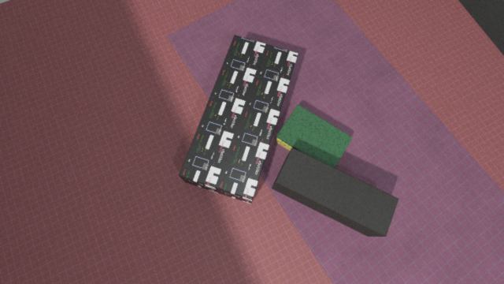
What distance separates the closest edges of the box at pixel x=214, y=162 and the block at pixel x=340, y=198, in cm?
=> 2.1 centimeters
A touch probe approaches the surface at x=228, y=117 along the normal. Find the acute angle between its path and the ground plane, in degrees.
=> 90 degrees
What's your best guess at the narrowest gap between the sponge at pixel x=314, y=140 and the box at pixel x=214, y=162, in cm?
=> 0.6 centimeters
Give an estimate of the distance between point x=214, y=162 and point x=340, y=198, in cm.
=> 16.4 centimeters
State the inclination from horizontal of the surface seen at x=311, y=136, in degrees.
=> 0 degrees
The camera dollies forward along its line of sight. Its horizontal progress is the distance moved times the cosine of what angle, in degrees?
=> 73 degrees
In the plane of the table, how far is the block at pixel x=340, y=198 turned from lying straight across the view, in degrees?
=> 26 degrees
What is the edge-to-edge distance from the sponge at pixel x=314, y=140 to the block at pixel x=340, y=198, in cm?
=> 0.4 centimeters
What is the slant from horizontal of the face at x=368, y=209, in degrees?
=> 0 degrees
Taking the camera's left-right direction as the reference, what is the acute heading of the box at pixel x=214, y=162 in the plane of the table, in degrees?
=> 72 degrees
